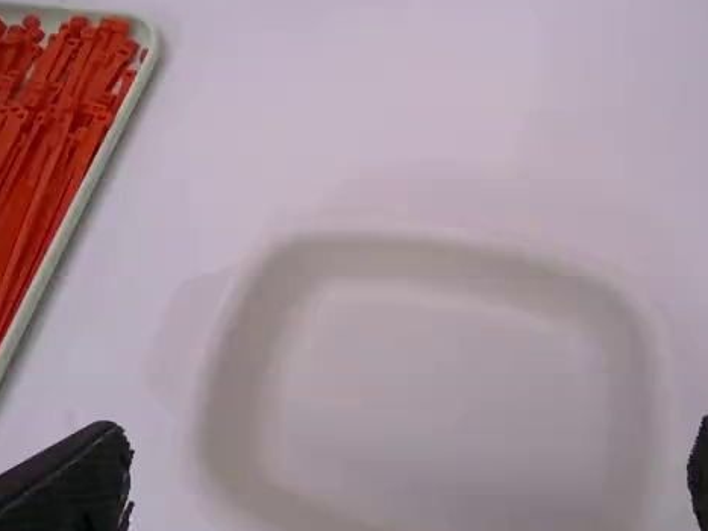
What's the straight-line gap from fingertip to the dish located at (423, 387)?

About 18.3 centimeters

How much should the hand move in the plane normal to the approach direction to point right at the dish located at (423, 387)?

Right 0.5 centimeters, down 11.0 centimeters

